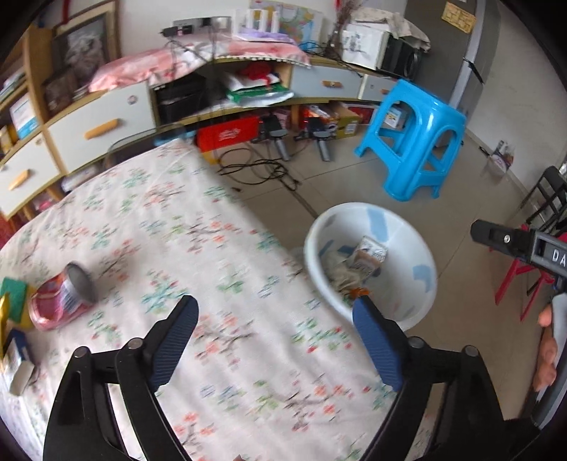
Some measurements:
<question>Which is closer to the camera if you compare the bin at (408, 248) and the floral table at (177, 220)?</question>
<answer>the floral table</answer>
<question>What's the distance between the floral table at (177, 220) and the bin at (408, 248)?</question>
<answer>330mm</answer>
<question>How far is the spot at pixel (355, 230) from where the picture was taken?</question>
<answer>340mm</answer>
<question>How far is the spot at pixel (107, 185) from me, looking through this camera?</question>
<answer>269mm</answer>
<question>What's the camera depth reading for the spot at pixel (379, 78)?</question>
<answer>919mm</answer>
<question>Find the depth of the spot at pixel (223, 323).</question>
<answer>184mm</answer>
